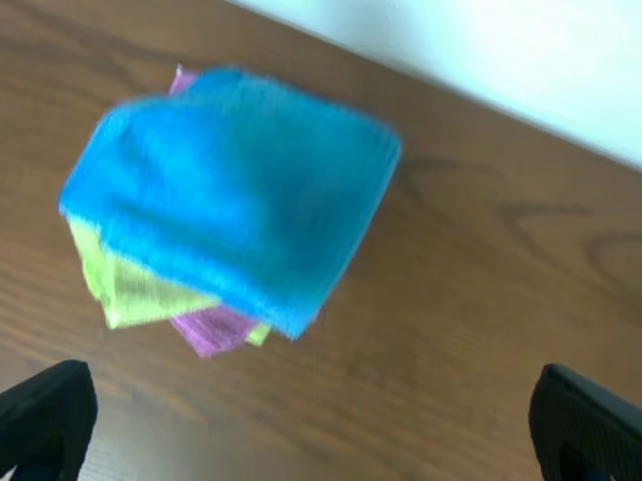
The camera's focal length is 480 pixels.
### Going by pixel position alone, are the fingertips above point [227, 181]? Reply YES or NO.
NO.

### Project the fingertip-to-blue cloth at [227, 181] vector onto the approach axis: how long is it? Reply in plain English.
7.5 inches.

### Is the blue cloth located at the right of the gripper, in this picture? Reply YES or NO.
NO

